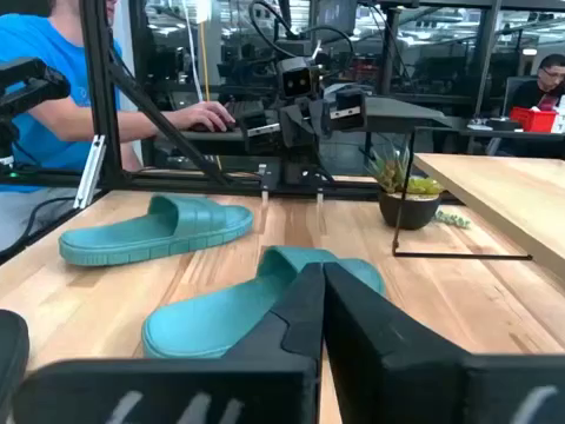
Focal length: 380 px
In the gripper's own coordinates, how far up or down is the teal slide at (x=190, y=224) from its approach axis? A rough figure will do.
0.14 m down.
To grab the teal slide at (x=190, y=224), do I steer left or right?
Left.
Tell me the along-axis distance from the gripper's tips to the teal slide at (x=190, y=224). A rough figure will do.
0.37 m.
